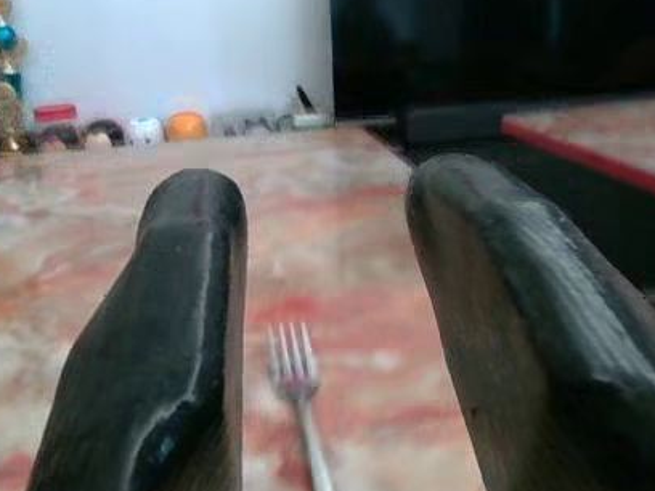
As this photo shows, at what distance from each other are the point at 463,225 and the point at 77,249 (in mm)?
483

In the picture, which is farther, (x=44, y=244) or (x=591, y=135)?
(x=591, y=135)

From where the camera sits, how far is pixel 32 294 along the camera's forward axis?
426mm

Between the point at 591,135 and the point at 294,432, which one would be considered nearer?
the point at 294,432

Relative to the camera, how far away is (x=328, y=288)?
1.383ft

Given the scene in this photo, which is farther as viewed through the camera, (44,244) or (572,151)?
(572,151)

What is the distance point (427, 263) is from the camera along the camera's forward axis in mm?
102

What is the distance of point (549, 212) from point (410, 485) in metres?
0.194

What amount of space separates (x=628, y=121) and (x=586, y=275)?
37.33 inches

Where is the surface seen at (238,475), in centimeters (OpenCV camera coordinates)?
(-1.0, 2.5, 7.1)

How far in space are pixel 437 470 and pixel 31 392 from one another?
197 mm

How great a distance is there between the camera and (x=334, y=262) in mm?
464

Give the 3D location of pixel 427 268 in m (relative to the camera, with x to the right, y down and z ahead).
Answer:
(0.015, 0.004, 0.103)

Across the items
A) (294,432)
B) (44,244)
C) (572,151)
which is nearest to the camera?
(294,432)

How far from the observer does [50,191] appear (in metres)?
0.697

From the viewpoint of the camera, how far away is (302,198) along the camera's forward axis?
629 millimetres

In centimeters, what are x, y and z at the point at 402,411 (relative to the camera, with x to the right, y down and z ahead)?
(3.2, 7.3, 29.2)

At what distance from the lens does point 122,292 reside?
0.067 meters

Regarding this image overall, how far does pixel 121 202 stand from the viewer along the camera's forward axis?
63.8 cm

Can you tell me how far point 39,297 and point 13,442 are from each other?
0.535ft

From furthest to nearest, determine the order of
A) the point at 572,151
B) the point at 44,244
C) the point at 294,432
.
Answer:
the point at 572,151 → the point at 44,244 → the point at 294,432

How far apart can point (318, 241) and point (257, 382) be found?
20.5 centimetres

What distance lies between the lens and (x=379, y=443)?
27.1 cm
